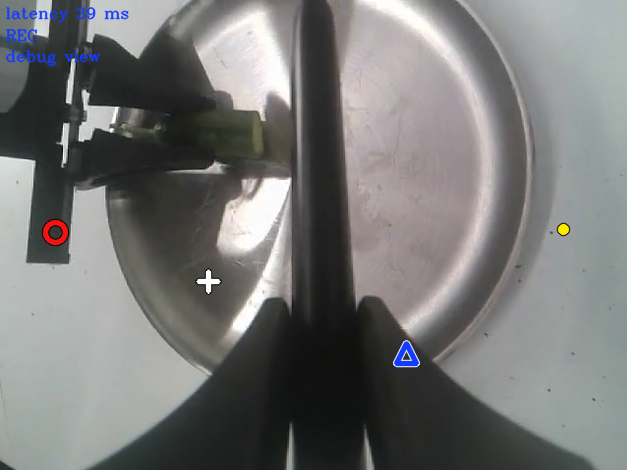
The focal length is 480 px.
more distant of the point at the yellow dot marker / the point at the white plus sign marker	The point at the white plus sign marker.
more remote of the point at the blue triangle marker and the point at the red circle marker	The point at the red circle marker.
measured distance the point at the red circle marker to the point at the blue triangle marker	0.216 metres.
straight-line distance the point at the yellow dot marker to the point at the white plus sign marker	0.209 metres.
